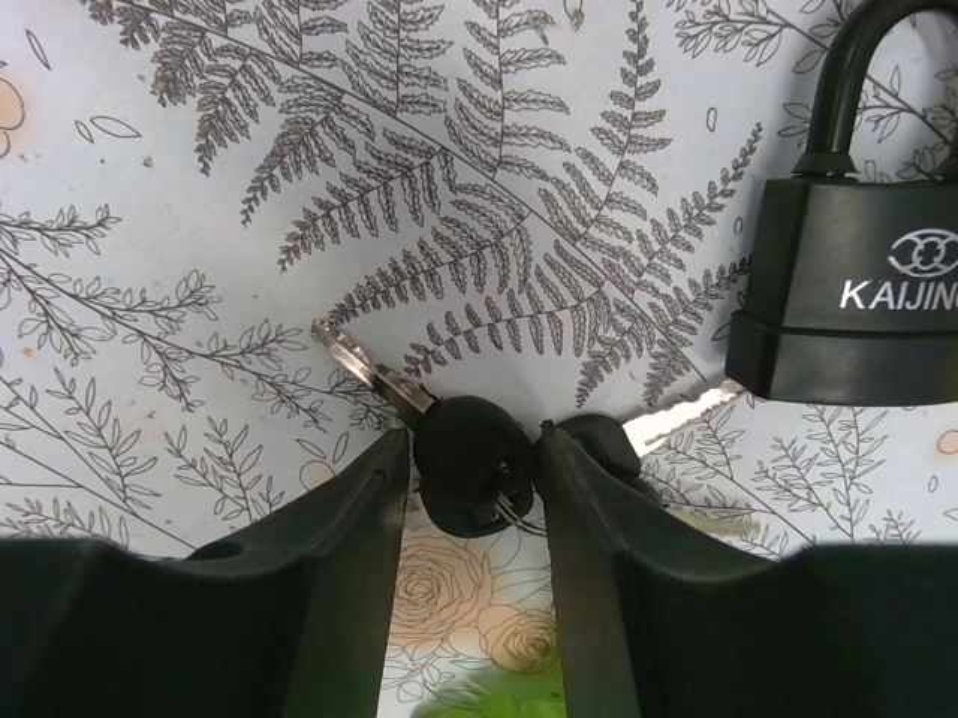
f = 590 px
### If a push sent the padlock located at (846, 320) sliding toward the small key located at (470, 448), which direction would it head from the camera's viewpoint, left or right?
left

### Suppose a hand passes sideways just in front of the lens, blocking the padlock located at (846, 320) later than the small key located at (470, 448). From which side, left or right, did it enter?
left

